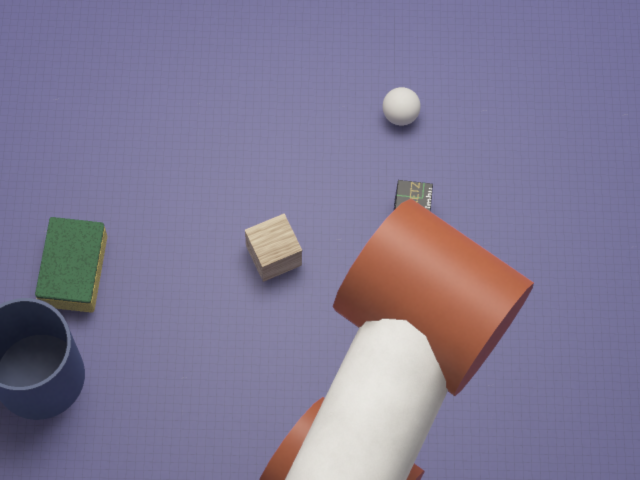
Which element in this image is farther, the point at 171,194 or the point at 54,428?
the point at 171,194

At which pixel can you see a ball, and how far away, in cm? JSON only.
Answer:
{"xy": [401, 106], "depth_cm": 153.3}

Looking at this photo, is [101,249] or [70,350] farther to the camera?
[101,249]

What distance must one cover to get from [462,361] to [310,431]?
0.12 m

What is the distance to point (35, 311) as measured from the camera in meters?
1.40

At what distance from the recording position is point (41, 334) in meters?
1.47

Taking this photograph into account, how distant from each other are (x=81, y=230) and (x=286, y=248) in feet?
0.68

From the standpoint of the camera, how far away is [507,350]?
4.846 ft

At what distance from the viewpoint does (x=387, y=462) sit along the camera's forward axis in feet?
3.30

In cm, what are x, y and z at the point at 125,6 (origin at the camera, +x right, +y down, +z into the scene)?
(-21.2, -25.4, 161.2)

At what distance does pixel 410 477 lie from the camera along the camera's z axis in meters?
1.23

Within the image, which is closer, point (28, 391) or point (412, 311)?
point (412, 311)

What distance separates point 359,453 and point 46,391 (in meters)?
0.46

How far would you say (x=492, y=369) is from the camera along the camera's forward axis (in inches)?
57.85

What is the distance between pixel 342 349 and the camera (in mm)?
1473

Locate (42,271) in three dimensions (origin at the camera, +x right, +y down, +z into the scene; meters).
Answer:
(-0.274, 0.031, 1.460)

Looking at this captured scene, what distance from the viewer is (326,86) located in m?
1.58

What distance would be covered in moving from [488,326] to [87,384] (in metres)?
0.57
